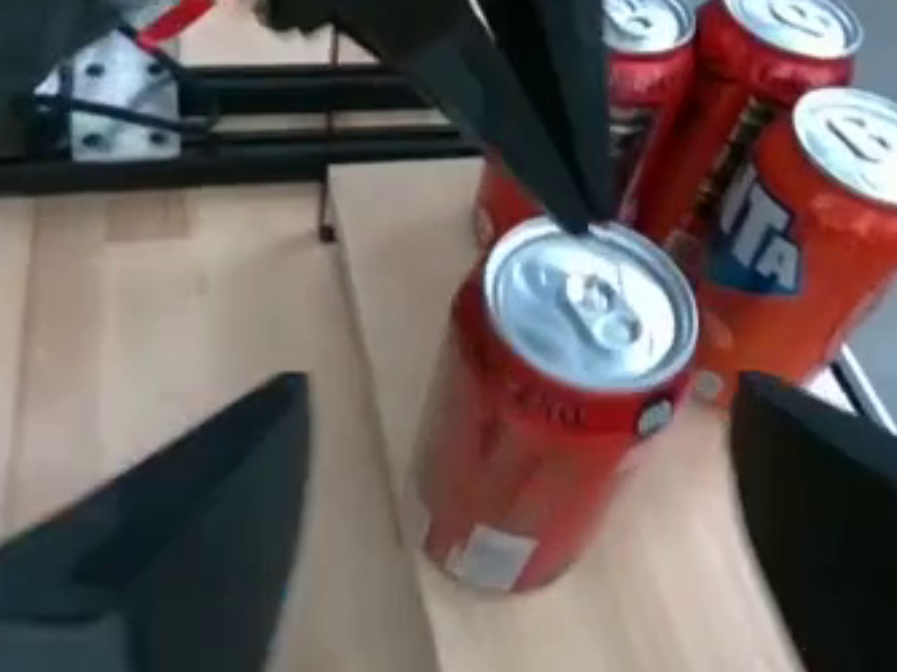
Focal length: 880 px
pointing at the glossy red can: required horizontal and vertical move right: 0.6 inches; down: 1.9 inches
How far forward, along the gripper's axis, is the glossy red can from the tips of the jaws? 3.3 inches
